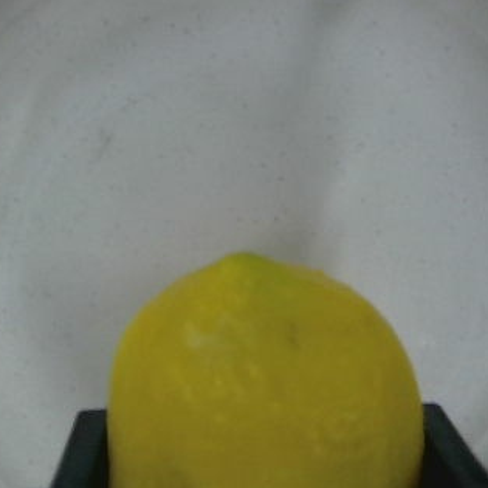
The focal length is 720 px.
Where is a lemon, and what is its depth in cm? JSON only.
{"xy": [267, 414], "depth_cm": 11.5}
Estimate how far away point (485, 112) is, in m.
0.166
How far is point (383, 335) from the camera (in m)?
0.133
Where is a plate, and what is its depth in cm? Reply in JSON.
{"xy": [315, 51], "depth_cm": 16.4}
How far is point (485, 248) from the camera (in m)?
0.174
